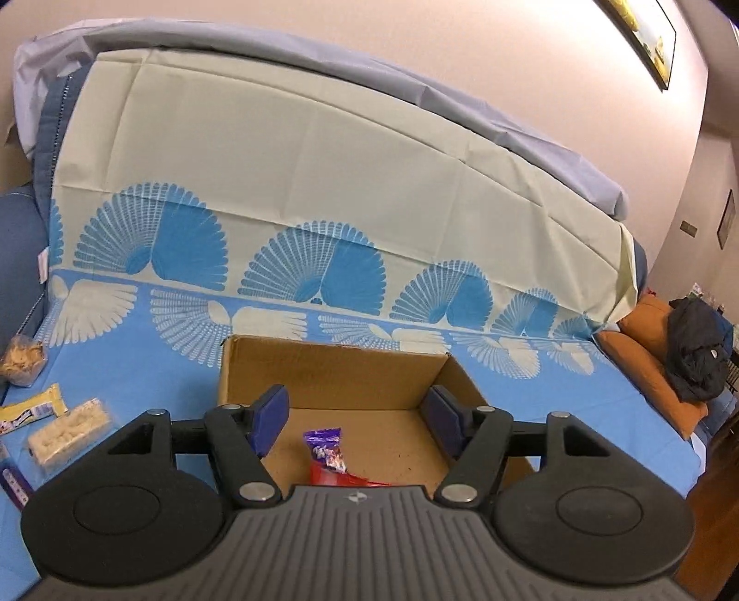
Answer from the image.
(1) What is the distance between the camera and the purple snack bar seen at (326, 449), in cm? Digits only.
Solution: 30.2
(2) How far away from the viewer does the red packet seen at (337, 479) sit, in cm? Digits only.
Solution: 29.8
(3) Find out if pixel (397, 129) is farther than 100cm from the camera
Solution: nope
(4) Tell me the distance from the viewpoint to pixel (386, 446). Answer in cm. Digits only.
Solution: 39.8
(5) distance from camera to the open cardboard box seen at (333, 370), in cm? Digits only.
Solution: 38.7
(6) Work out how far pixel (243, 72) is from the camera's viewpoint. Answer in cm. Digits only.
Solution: 43.5
